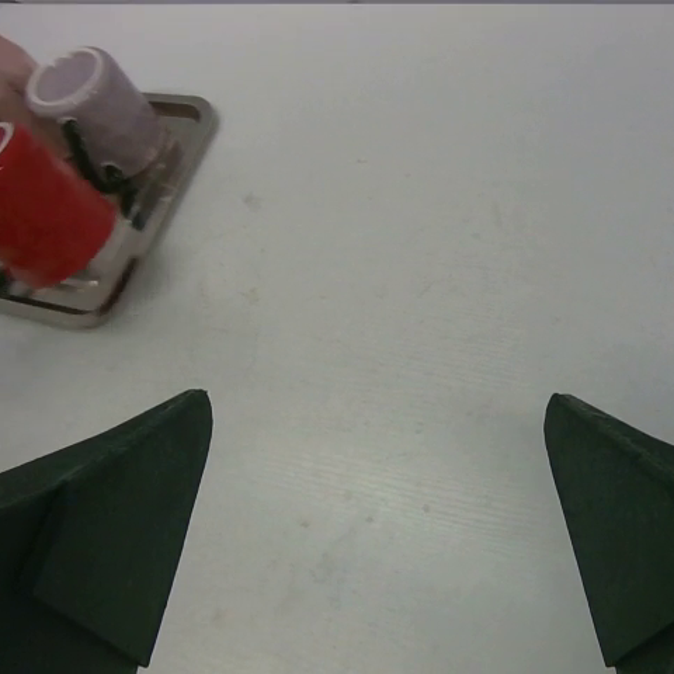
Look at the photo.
[INFO] the metal tray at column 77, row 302 lateral offset from the jaws: left by 10.6 in
[INFO] the metal tray z distance from camera: 18.5 in
[INFO] the red mug horizontal offset from tool tip: left by 9.4 in
[INFO] the red mug ahead of fingertips along the approach axis: 8.2 in
